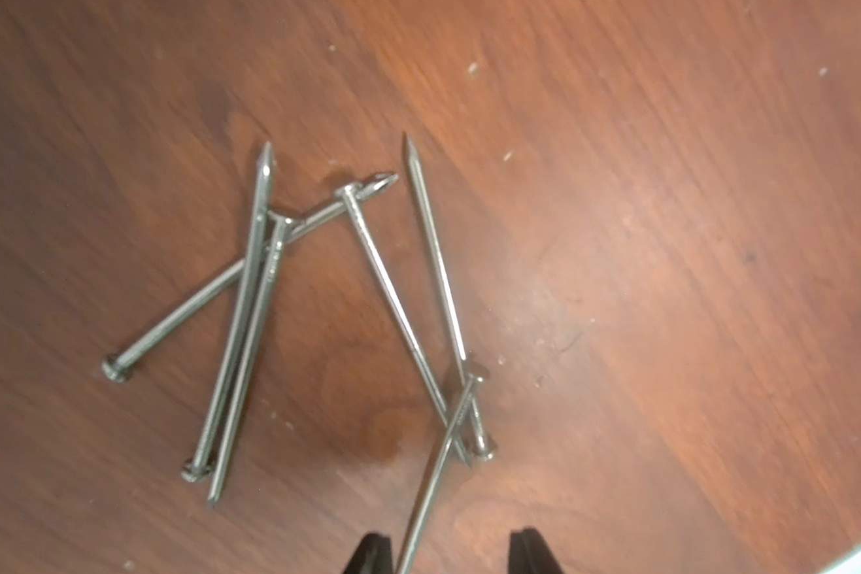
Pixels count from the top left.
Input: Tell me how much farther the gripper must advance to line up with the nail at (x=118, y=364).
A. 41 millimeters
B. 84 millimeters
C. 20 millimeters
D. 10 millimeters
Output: C.
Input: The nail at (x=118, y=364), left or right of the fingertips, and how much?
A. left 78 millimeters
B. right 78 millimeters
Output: A.
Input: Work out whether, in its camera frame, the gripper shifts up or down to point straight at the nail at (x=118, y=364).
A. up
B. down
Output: A.
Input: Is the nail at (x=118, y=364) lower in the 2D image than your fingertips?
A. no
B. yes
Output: A.
